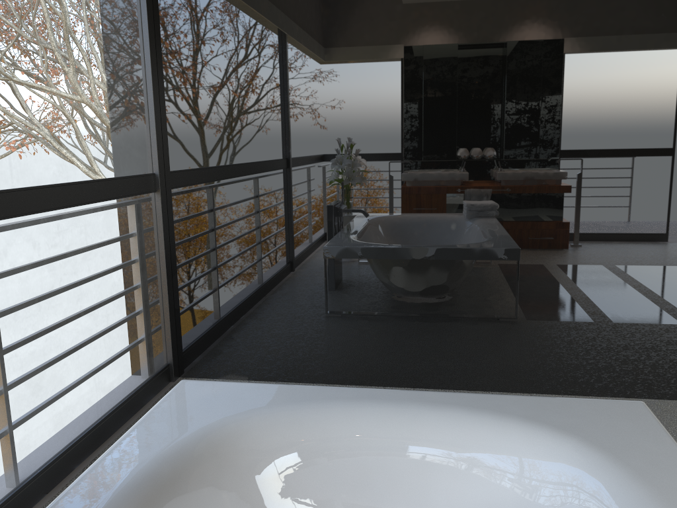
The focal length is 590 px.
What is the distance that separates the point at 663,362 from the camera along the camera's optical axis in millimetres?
2704

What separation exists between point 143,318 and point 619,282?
4911mm

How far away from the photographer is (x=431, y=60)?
2632mm

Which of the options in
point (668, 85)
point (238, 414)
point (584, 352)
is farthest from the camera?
point (584, 352)

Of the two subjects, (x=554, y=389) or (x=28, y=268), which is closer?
(x=554, y=389)

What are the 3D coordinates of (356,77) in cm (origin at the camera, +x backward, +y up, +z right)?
(-270, 79, 8)

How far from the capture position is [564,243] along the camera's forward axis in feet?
8.79

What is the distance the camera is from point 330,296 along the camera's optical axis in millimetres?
2904

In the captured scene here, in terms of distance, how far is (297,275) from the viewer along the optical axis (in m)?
2.91

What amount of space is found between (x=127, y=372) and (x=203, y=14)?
8.41ft

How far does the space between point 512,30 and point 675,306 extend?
144cm

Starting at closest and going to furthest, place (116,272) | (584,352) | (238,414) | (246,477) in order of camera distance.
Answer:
(246,477) < (238,414) < (584,352) < (116,272)

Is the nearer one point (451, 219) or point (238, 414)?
point (238, 414)

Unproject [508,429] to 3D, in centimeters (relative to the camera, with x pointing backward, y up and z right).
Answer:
(-147, -46, 43)

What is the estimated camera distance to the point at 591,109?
2562 mm

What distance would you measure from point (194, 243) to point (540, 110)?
177 centimetres

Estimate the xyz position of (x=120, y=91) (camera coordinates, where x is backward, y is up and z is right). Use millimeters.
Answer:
(-6245, 1666, -2320)

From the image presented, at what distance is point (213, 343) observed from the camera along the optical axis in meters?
3.05

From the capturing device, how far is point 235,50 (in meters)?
2.76

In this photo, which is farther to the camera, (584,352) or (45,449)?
(45,449)

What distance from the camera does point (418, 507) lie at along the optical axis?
1500mm

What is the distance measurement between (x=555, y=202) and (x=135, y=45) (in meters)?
5.24

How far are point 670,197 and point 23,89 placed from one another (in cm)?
355
